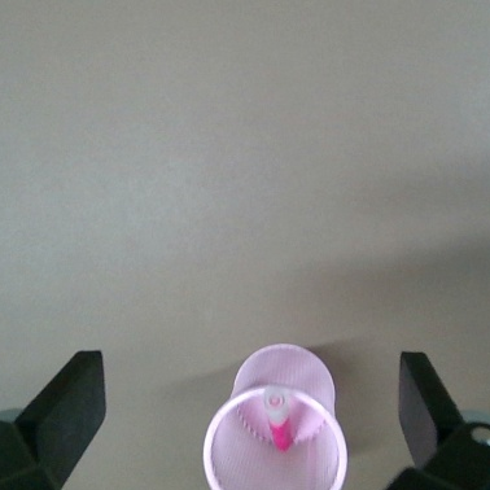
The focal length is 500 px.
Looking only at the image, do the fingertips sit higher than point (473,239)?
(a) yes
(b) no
b
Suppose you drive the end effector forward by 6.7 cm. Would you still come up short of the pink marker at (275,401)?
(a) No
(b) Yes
b
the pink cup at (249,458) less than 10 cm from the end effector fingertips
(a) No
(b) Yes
a
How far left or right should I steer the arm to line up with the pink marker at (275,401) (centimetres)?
right by 0.5 cm
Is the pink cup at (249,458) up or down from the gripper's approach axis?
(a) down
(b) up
a
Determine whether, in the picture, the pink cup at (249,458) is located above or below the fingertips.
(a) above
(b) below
b
